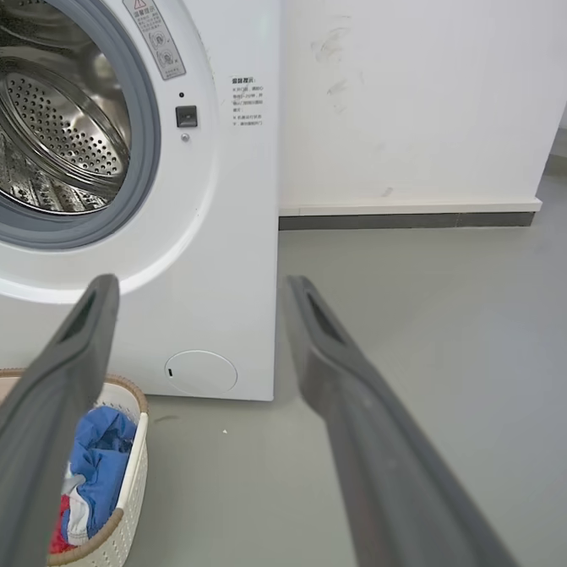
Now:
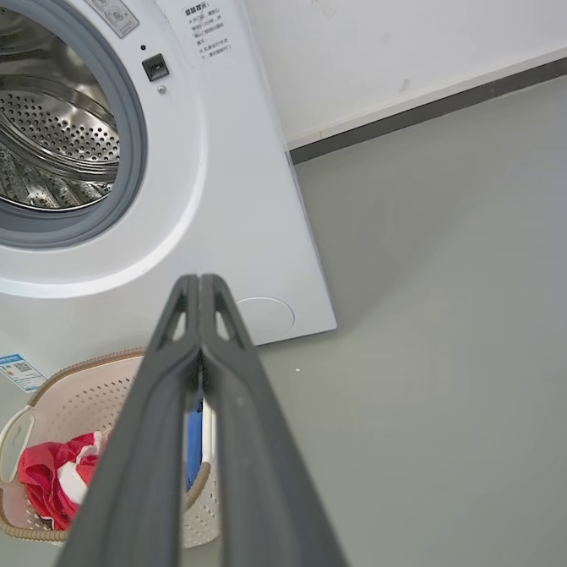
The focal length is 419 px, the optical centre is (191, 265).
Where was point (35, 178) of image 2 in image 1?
[20, 167]
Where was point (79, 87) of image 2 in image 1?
[94, 96]
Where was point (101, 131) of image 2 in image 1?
[101, 143]
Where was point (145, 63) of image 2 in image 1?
[178, 109]
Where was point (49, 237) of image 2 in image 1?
[22, 234]
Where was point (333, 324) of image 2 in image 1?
[270, 396]
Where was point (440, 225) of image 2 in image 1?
[386, 327]
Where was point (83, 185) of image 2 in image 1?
[66, 188]
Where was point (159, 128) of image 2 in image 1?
[170, 169]
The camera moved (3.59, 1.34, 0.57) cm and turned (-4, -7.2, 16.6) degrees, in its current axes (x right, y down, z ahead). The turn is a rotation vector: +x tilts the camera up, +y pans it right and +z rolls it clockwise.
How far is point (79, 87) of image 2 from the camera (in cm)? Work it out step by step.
Match in image 1: (94, 96)
Lens distortion: small
Corrected for the turn = (94, 96) rotated by (4, 7.2, -16.6) degrees = (98, 94)
Parallax in x = 98 - 79 = 19 px
Pixels from centre = 98 - 191 = -93 px
Depth = (focal length × move right - pixels from centre × move ahead) / parallax = (419 × 3.59 - (-93) × 0.57) / 19 = (1504.21 - (-53.01)) / 19 = 1557.22 / 19 = 82.0 cm
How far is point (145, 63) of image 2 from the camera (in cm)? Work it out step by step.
Match in image 1: (178, 109)
Lens distortion: small
Corrected for the turn = (178, 109) rotated by (4, 7.2, -16.6) degrees = (181, 79)
Parallax in x = 181 - 145 = 36 px
Pixels from centre = 181 - 191 = -10 px
Depth = (focal length × move right - pixels from centre × move ahead) / parallax = (419 × 3.59 - (-10) × 0.57) / 36 = (1504.21 - (-5.7)) / 36 = 1509.91 / 36 = 41.9 cm
